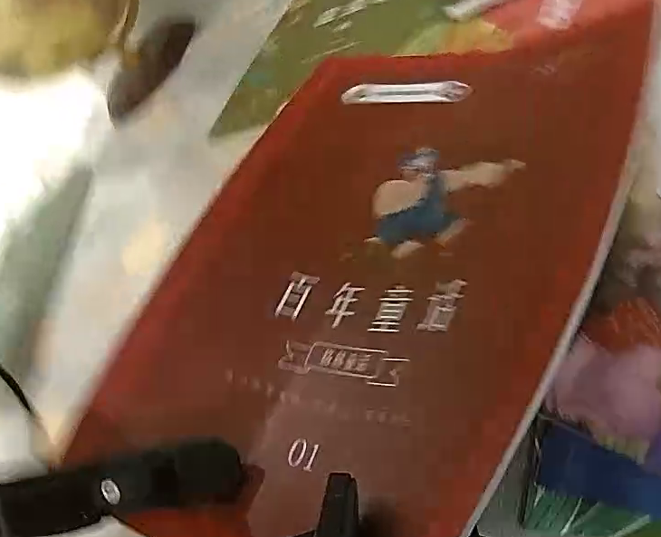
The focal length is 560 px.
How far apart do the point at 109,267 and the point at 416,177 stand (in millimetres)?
275

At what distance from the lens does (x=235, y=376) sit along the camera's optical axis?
15.8cm

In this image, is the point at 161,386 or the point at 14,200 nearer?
the point at 161,386

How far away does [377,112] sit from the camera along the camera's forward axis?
217mm

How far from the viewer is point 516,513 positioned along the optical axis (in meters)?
0.142

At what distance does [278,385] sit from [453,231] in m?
0.066

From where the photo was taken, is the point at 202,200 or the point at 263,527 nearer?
the point at 263,527

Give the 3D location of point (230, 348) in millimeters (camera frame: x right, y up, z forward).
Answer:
(-30, -23, 165)

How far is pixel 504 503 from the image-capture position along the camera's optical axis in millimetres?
145

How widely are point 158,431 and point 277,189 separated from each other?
95mm

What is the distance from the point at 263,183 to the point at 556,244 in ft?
0.374

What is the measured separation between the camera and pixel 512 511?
14.3 cm

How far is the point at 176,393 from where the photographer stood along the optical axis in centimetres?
16.1

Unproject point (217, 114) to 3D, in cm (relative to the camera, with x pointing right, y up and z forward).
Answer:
(-8.0, 11.0, 38.1)

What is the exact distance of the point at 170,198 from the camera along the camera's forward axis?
36.5cm

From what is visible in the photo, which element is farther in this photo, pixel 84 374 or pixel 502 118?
pixel 84 374

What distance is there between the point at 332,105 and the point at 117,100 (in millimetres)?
412

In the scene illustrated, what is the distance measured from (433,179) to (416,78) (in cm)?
6.8

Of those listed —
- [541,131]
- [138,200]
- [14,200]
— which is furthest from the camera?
[14,200]

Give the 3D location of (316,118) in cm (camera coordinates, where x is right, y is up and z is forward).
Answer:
(-0.7, 6.3, 22.7)

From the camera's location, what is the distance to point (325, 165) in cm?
20.6

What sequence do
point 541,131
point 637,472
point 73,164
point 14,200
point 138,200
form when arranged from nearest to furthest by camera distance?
point 637,472, point 541,131, point 138,200, point 73,164, point 14,200

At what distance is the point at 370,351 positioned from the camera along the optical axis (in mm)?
144
